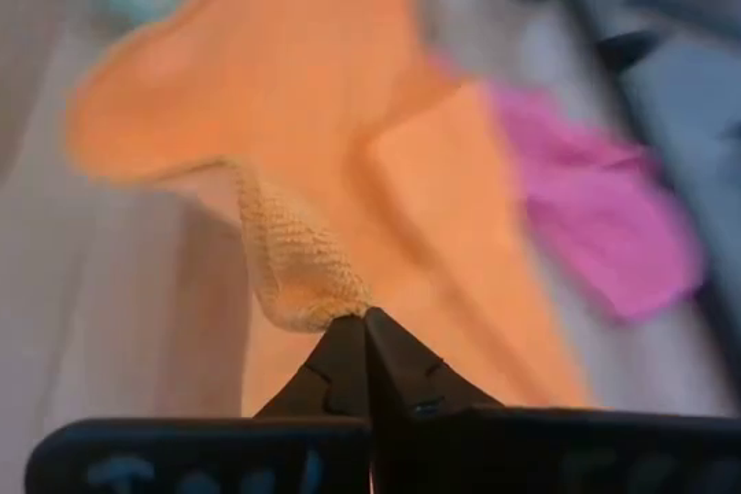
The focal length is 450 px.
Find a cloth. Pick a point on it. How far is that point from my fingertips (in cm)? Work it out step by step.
Where the fingertips would meet: pixel (353, 326), depth ≈ 10.9 cm
Cloth: pixel (604, 217), depth ≈ 34.2 cm
Forward = object depth - fingertip depth = 34.2 - 10.9 = 23.3 cm
Right of the fingertips ≈ 21.7 cm
Down from the fingertips ≈ -4.4 cm
Total distance = √(forward² + right² + down²) = √(23.3² + 21.7² + (-4.4)²) = 32.1 cm
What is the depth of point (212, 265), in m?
0.244
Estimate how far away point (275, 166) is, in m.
0.285
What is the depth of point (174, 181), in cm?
26.0
